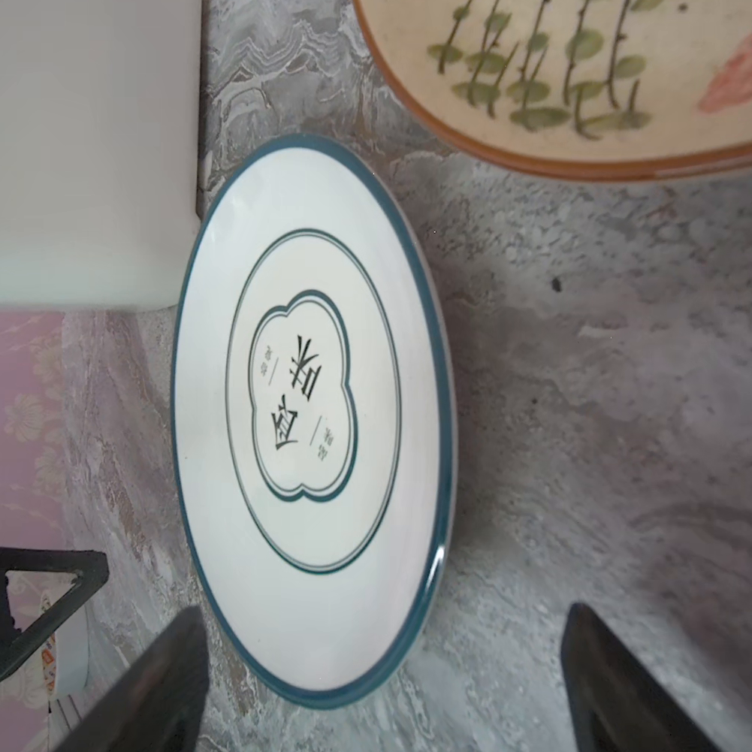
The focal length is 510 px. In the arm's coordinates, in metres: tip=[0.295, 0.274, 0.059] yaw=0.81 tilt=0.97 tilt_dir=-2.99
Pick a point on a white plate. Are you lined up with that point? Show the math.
White plate: pixel (314, 430)
Going straight down, the gripper lands at: (521, 576)
Offset right in the image ≈ -0.082 m
Offset up in the image ≈ 0.028 m
Image right, in the arm's axes = (cos(yaw), sin(yaw)) = (cos(0.81), sin(0.81)) = (0.689, 0.724)
Image up, in the arm's axes = (-sin(yaw), cos(yaw)) = (-0.724, 0.689)
Move = offset right × image right + offset up × image up = -0.082 × (0.689, 0.724) + 0.028 × (-0.724, 0.689) = (-0.077, -0.040) m
New position = tip + move = (0.295, 0.274) + (-0.077, -0.040) = (0.218, 0.234) m
Distance to move = √((-0.077)² + (-0.040)²) = 0.087 m
Lined up (within 0.02 m)? 0.087 ≥ 0.02, so no
